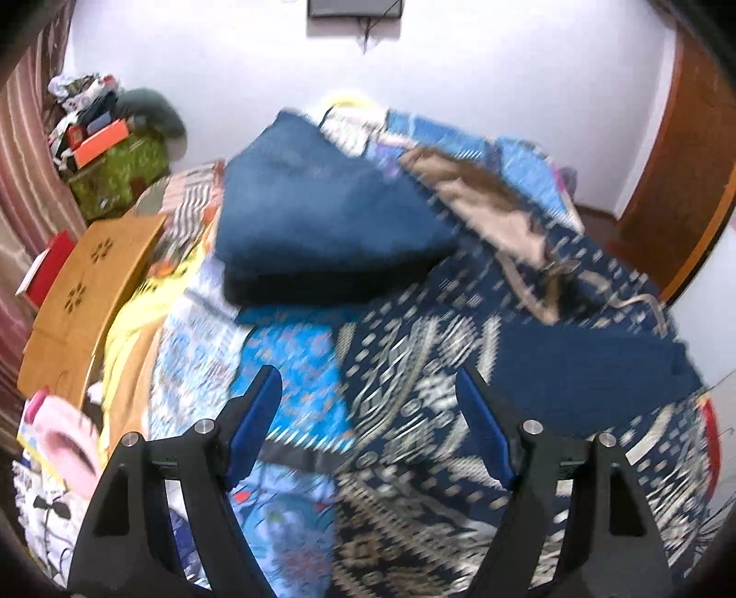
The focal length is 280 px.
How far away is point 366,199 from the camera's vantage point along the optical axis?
29.5cm

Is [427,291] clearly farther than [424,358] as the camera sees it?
Yes

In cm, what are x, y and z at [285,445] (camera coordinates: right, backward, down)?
(-8.0, -23.4, 14.2)

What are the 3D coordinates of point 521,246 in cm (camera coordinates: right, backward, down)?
(17.6, -29.1, -5.8)

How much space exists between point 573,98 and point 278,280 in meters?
1.77

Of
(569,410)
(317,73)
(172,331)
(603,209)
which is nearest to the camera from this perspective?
(569,410)

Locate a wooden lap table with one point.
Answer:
(88, 294)

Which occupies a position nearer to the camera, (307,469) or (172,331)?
(307,469)

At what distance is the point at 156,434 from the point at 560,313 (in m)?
0.45

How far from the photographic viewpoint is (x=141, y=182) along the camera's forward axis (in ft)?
2.38

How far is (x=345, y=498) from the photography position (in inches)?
7.56

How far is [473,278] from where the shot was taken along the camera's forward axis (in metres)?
0.29

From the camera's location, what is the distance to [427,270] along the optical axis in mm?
292

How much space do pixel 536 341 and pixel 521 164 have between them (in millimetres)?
546

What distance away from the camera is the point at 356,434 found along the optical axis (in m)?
0.23

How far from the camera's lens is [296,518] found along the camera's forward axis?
187 mm

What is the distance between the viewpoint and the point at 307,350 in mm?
311

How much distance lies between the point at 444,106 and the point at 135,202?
140.3cm
